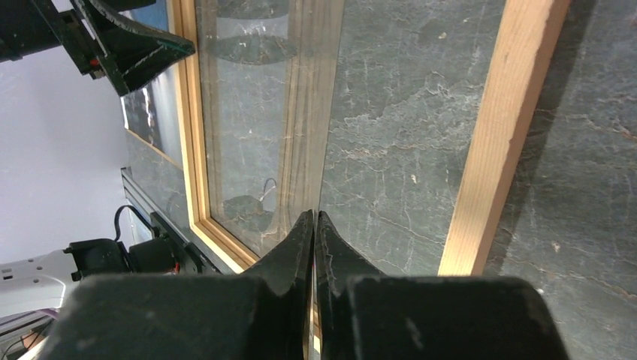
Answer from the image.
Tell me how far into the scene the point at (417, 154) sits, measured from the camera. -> 18.0 cm
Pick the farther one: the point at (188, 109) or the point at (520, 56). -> The point at (188, 109)
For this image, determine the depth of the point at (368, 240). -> 22.3 cm
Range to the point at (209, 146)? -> 37.1 cm
